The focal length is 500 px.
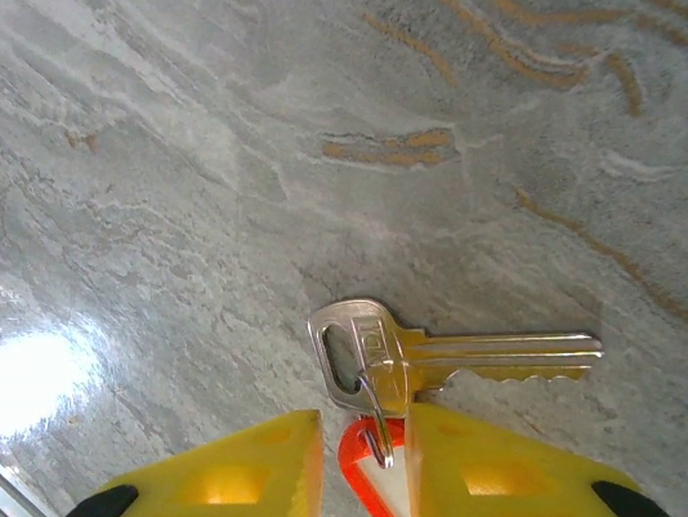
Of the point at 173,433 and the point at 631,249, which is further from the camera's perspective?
the point at 173,433

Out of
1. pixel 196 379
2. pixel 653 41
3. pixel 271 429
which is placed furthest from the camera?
pixel 196 379

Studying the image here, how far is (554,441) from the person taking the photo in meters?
0.085

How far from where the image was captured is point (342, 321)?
0.098 metres

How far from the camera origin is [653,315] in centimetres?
7.0

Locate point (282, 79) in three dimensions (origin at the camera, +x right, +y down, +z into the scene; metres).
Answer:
(-0.011, -0.031, 0.087)

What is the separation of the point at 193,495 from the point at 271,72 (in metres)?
0.068

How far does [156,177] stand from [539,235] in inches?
3.21

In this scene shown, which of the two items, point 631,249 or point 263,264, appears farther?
point 263,264

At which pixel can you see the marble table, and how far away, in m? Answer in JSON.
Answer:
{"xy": [139, 124], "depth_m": 0.109}

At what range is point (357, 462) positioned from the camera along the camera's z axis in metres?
0.110

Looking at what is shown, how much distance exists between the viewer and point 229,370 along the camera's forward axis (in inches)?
4.82

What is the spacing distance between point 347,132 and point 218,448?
54 mm

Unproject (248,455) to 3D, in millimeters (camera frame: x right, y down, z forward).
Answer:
(-14, 29, 75)

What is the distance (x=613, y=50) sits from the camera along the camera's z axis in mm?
62

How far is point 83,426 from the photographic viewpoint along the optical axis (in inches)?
6.76

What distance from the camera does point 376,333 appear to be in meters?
0.095
